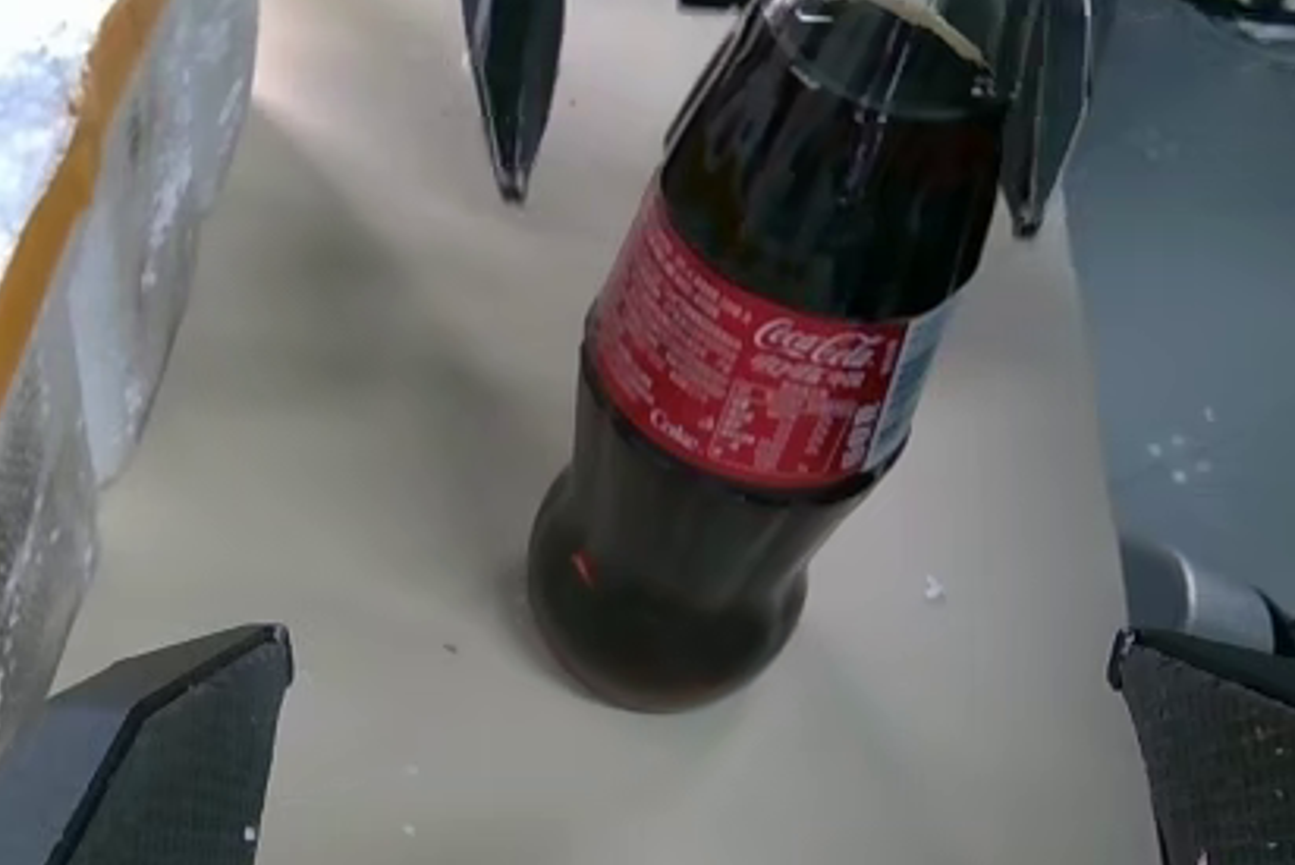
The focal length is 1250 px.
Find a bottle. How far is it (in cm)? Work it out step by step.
Location: (768, 316)
Opposite edges: (658, 180), (952, 299)
Size in pixels = sqrt((952 - 658)^2 + (299 - 180)^2) = 317 px
Real size: about 4.5 cm
Depth = focal length * real size / size in pixels = 1250 * 4.5 / 317 = 17.7 cm
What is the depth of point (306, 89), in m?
0.322
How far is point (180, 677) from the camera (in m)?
0.083
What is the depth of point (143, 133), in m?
0.216
